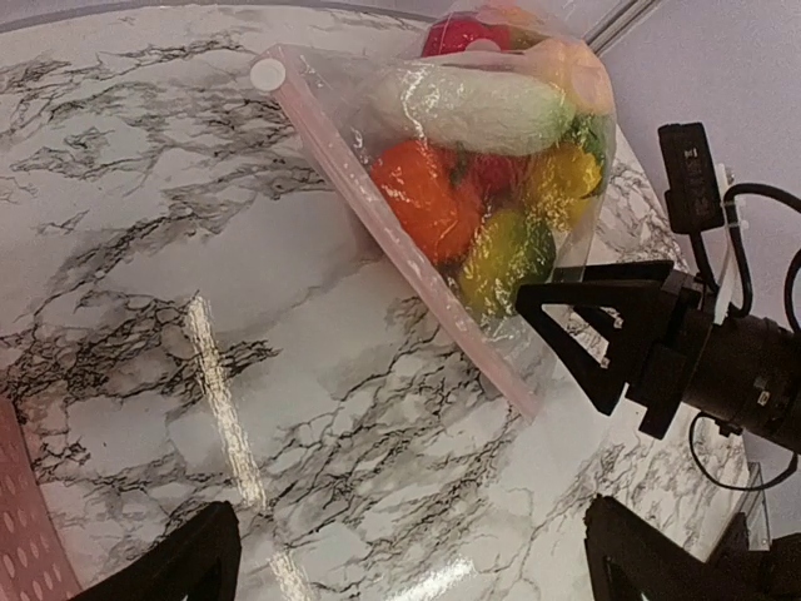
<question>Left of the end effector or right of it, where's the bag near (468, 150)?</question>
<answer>right</answer>
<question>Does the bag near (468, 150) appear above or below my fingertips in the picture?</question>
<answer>above</answer>
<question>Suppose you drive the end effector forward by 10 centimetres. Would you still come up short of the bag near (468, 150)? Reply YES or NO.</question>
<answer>YES</answer>
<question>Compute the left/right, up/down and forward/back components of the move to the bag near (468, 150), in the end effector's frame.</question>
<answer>right by 3.5 centimetres; up by 7.6 centimetres; forward by 19.7 centimetres</answer>
